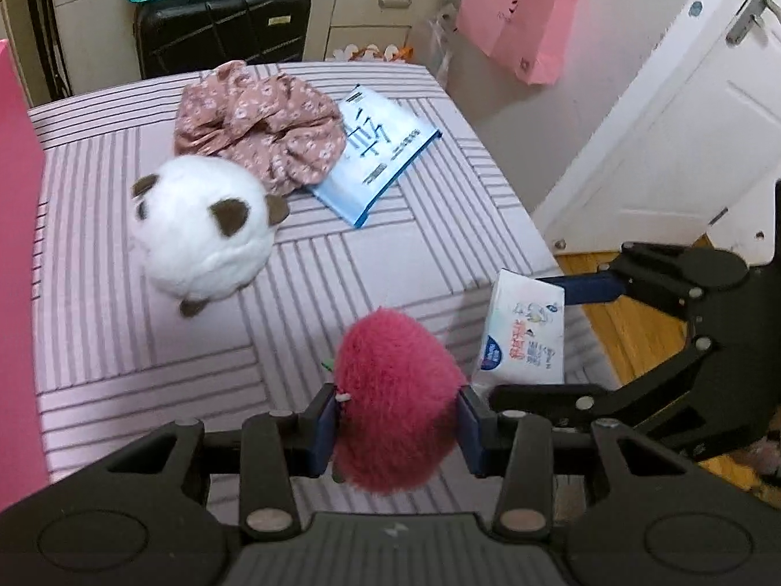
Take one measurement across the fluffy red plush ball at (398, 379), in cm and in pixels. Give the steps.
Actual span ≈ 6.2 cm
Endpoints: (379, 494), (409, 316)
Span in pixels = sqrt((409 - 379)^2 + (494 - 316)^2) = 181 px
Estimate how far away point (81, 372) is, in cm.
18.2
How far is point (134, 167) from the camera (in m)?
0.250
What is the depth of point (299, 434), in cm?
10.4
